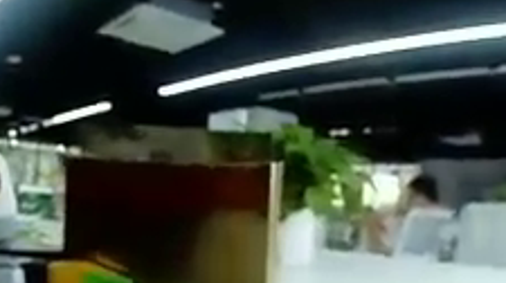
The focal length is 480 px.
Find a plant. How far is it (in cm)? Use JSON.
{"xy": [324, 178], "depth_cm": 100.8}
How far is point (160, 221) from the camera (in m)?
0.25
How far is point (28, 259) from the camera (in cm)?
24.1
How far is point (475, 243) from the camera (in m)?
1.25
